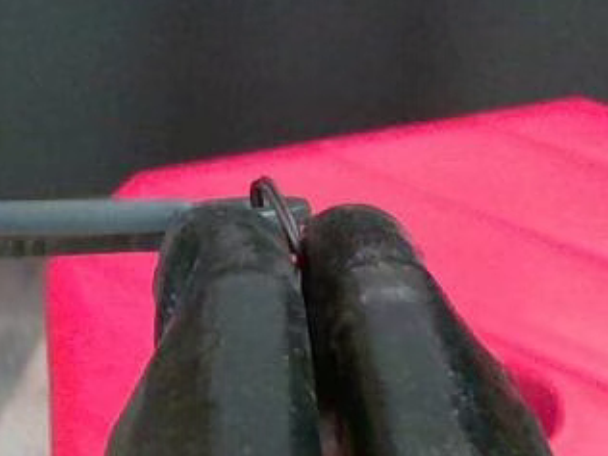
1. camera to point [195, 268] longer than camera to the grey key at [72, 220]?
No.
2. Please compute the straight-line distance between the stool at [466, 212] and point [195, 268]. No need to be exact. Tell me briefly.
Roughly 8 inches.
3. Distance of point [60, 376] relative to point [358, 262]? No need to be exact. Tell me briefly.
Looks like 7 inches.
